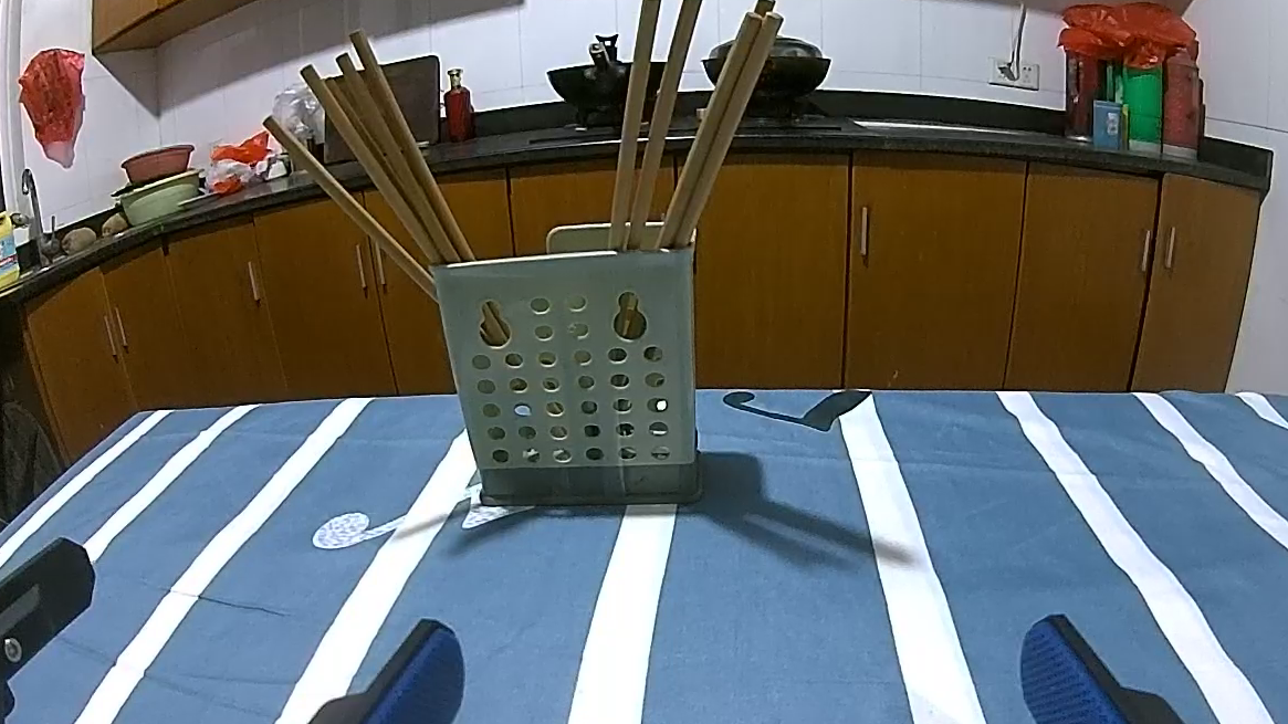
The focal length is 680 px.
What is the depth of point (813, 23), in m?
1.72
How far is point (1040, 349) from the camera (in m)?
1.60
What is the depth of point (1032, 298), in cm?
153.4
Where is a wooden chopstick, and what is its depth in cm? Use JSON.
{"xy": [640, 219], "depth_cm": 30.3}
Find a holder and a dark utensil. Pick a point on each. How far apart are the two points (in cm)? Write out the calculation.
Holder: pixel (579, 413), depth ≈ 35.4 cm
Dark utensil: pixel (794, 70), depth ≈ 145.9 cm
Difference across the image ≈ 89.5 cm
Depth difference = 145.9 - 35.4 = 110.5 cm
Straight-line distance = √(difference across the image² + depth difference²) = √(89.5² + 110.5²) = 142.2 cm
